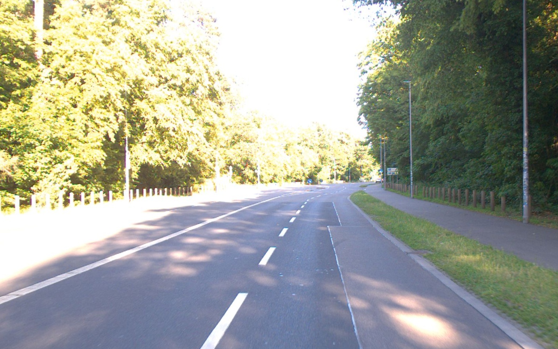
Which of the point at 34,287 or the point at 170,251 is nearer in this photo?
the point at 34,287

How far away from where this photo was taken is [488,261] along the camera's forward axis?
10624mm

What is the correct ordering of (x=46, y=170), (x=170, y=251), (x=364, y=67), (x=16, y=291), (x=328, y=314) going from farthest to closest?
(x=364, y=67)
(x=46, y=170)
(x=170, y=251)
(x=16, y=291)
(x=328, y=314)

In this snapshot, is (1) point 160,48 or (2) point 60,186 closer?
(2) point 60,186

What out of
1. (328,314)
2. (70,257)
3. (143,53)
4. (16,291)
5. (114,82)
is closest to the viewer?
(328,314)

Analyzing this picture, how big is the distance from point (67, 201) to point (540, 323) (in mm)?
37869

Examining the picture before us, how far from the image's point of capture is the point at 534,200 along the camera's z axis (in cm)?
2353

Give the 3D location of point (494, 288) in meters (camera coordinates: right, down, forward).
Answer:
(3.06, 1.54, 8.83)

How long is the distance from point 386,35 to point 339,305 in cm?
2120

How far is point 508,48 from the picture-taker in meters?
24.1

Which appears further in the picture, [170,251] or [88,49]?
[88,49]

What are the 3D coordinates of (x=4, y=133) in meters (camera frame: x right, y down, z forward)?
(-14.71, -2.08, 35.31)

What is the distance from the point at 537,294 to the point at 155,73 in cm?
4491

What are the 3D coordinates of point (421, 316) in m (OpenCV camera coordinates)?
(1.66, 1.58, 7.30)

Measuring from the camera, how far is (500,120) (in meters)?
24.1

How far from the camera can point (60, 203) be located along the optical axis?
38268 millimetres

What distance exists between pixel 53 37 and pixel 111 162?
11.5m

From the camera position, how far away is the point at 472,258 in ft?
39.5

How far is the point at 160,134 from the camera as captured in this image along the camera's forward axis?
52170 mm

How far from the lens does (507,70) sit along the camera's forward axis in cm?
2369

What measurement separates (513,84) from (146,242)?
15394mm

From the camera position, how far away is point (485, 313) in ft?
24.4

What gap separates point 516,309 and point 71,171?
114 ft
